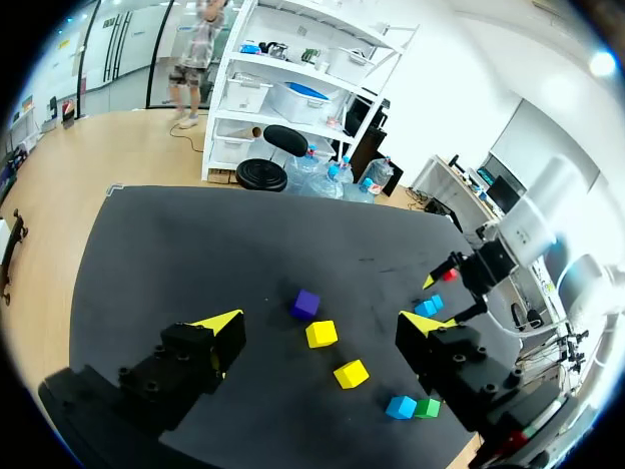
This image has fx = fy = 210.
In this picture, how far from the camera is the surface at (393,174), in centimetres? 202.1 centimetres.
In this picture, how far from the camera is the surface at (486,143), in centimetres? 212.0 centimetres.
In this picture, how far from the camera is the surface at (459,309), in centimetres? 42.8 centimetres.
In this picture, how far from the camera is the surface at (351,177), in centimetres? 148.9 centimetres.
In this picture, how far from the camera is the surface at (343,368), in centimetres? 23.3 centimetres.
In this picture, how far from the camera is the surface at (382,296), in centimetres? 37.0 centimetres.
